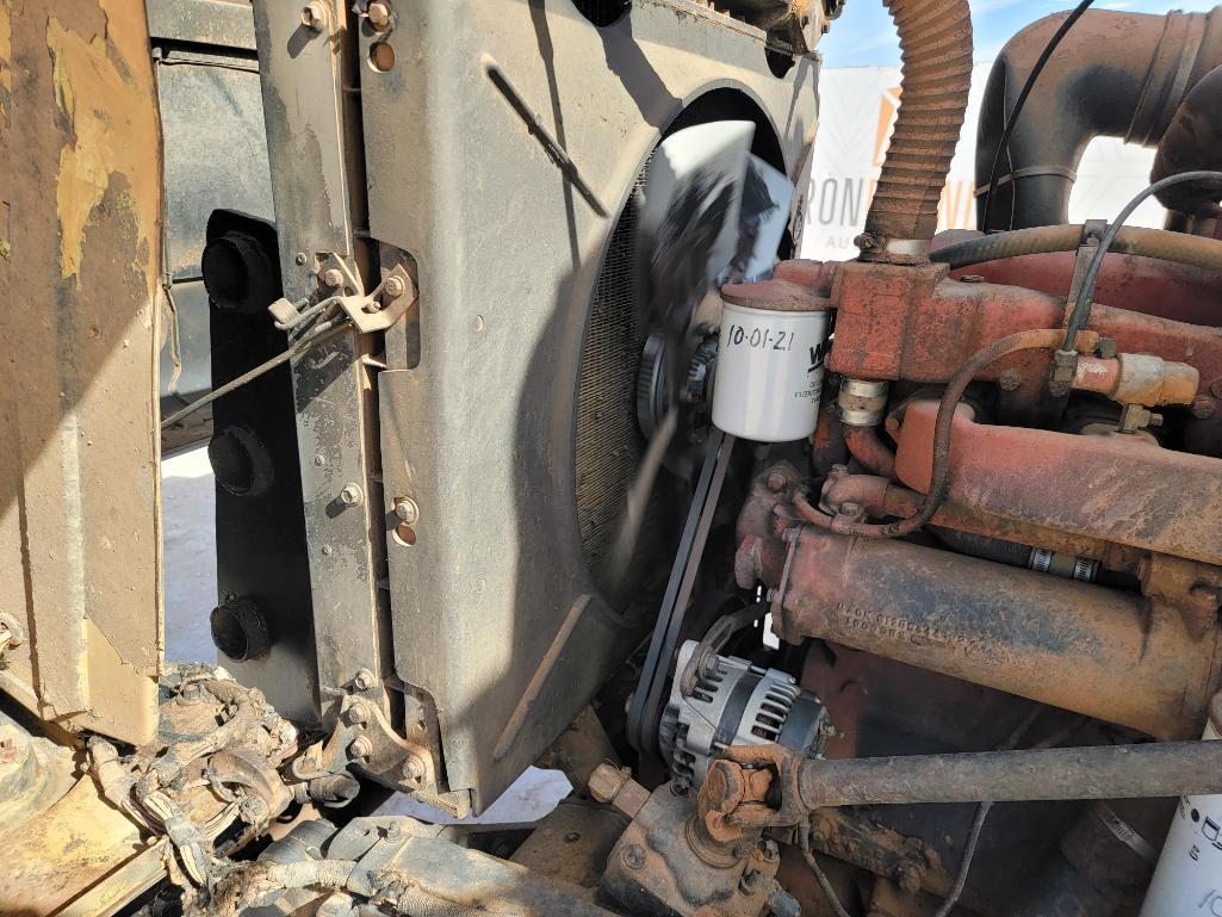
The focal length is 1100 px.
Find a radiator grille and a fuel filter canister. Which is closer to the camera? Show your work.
Radiator grille: pixel (615, 419), depth ≈ 132.2 cm
Fuel filter canister: pixel (770, 363), depth ≈ 118.0 cm
Comparison: 118.0 < 132.2
Closer: fuel filter canister
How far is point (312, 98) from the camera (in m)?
0.946
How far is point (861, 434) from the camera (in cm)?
118.8
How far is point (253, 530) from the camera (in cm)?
128.5
